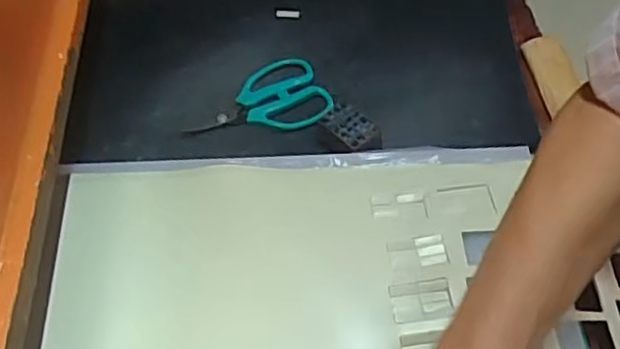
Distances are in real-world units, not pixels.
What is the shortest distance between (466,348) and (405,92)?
0.375 meters

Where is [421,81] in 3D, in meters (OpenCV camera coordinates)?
(0.115, -0.096, 0.685)

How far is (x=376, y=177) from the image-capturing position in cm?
54.9

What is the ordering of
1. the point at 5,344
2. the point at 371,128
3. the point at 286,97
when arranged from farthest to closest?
the point at 286,97, the point at 371,128, the point at 5,344

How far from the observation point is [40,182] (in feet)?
1.465

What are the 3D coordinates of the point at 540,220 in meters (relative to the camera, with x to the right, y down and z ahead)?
(0.130, 0.026, 0.375)

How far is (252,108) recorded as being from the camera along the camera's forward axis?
25.66 inches

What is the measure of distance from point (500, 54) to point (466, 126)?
11.8 cm

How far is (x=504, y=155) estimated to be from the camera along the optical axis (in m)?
0.550

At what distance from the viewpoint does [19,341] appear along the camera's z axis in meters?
0.388

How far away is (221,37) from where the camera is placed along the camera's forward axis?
2.464ft

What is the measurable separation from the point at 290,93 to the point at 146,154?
15.3cm

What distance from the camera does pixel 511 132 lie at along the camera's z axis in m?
0.617

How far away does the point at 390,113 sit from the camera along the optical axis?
0.655 m

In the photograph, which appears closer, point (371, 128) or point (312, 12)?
point (371, 128)

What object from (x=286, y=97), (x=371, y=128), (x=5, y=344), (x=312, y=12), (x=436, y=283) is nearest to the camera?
(x=5, y=344)

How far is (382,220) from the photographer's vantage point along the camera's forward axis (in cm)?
51.8

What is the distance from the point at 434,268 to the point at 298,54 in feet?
1.011

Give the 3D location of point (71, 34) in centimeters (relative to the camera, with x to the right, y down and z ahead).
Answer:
(-19.6, -11.5, 54.5)

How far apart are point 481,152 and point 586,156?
170 mm

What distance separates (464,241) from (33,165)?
31.5 centimetres

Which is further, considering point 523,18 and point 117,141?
point 523,18

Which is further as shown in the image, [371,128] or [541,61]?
[541,61]
